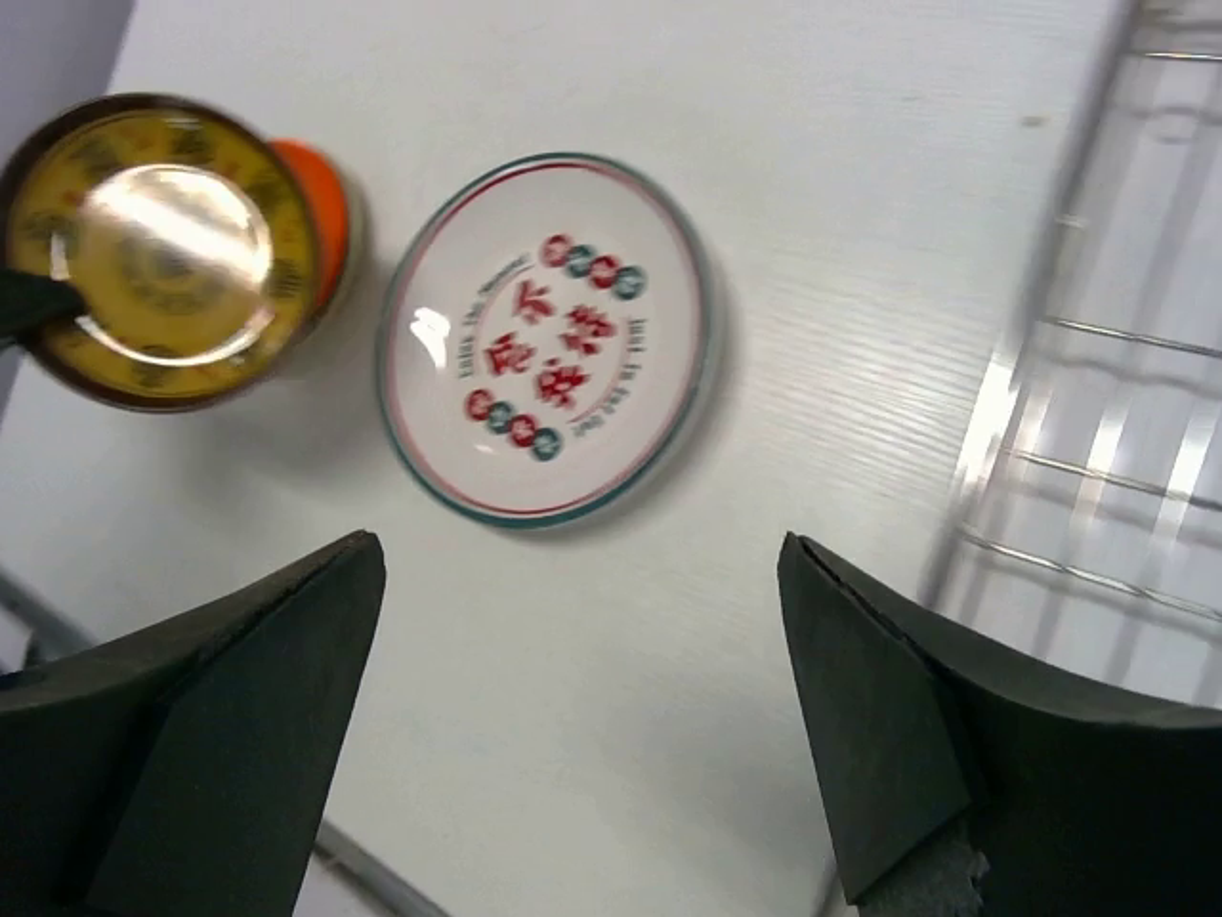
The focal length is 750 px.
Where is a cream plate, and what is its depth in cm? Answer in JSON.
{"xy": [545, 335], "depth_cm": 40.7}
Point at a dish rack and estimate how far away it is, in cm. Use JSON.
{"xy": [1079, 558], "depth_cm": 29.8}
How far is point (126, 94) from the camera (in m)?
0.344
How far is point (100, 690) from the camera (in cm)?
7.0
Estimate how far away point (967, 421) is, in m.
0.331
